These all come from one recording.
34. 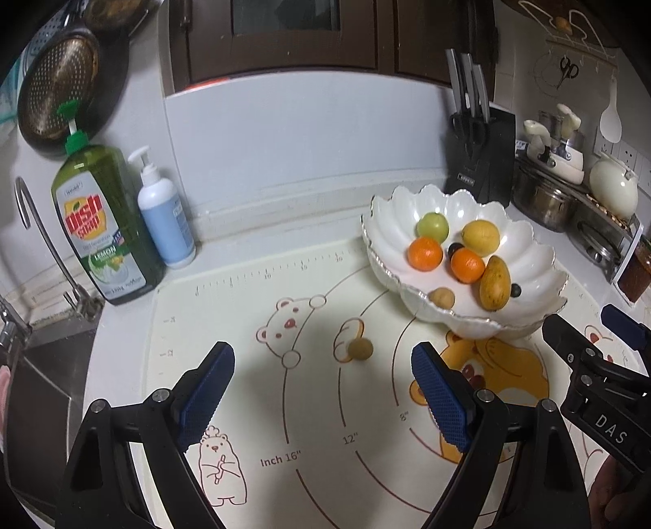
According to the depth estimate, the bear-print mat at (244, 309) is 281 mm from the camera.
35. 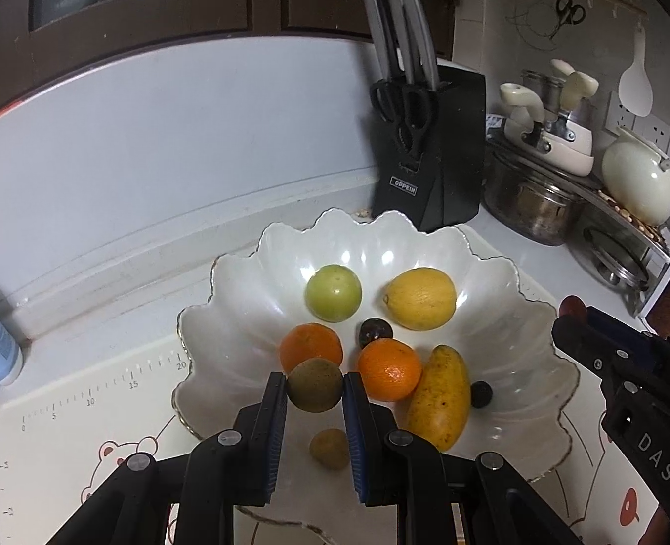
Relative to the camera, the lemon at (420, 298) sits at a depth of 236 mm.
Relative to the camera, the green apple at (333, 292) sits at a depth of 247 mm.
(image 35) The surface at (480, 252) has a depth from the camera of 388 mm.
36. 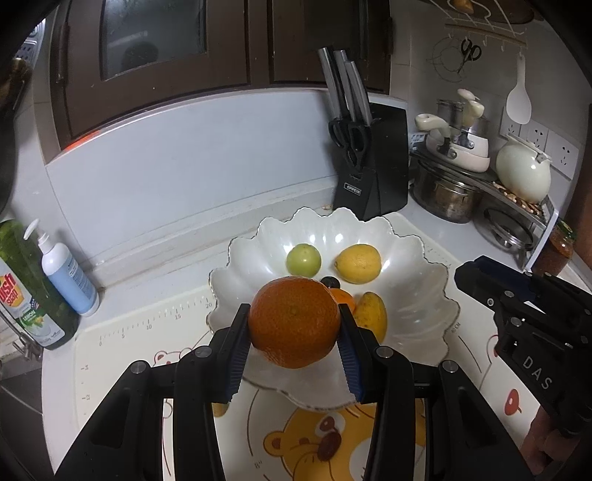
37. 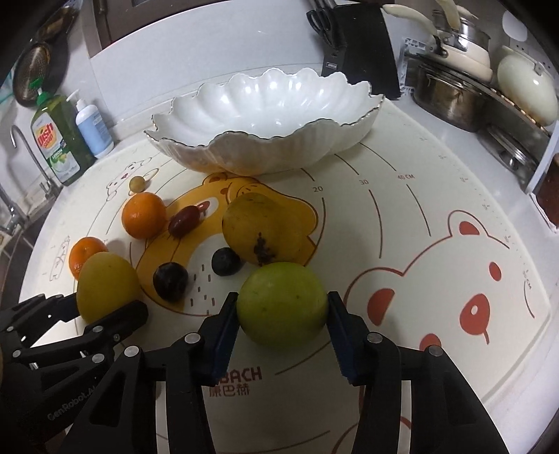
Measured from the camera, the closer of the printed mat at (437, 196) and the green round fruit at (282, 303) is the green round fruit.
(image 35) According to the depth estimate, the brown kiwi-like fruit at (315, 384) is 111 mm from the camera.
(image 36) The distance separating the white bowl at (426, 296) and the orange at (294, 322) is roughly 235 mm.
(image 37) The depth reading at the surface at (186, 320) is 135 mm.
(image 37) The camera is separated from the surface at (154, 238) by 182 mm.
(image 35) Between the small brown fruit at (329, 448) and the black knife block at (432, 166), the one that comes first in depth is the small brown fruit.
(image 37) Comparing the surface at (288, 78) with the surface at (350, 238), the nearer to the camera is the surface at (350, 238).
